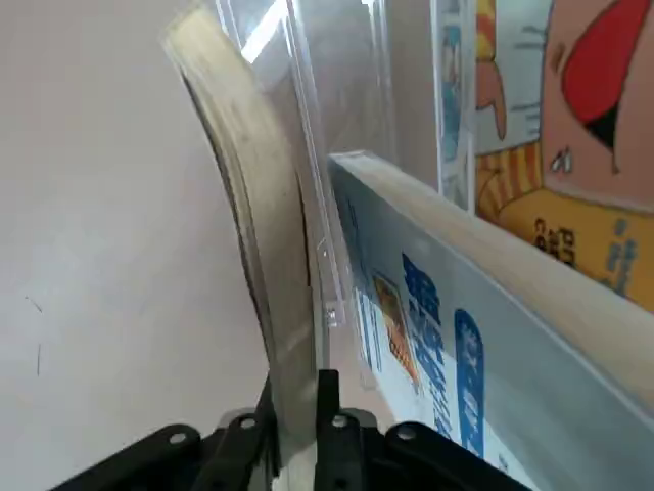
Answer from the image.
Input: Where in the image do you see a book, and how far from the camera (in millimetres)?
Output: 255,206, 109 mm
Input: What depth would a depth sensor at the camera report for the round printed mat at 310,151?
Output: not visible
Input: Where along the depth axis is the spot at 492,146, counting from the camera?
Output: 130 mm
